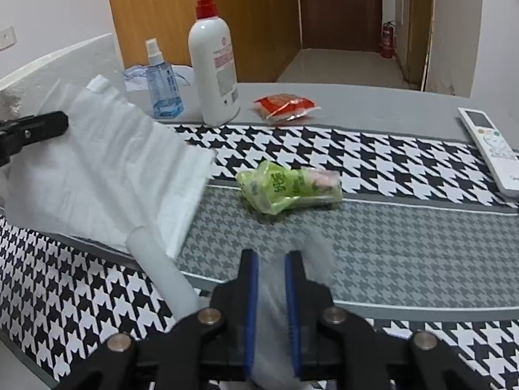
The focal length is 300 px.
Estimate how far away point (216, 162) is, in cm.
33.1
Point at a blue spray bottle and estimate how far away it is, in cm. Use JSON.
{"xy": [160, 80], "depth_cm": 41.1}
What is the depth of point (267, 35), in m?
2.27
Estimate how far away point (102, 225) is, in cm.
20.6
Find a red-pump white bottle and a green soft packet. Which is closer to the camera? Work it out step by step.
Red-pump white bottle: at (214, 70), depth ≈ 35.2 cm
Green soft packet: at (289, 186), depth ≈ 24.0 cm
Comparison: 24.0 < 35.2
Closer: green soft packet
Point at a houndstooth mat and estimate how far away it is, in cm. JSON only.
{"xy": [415, 163], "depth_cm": 29.8}
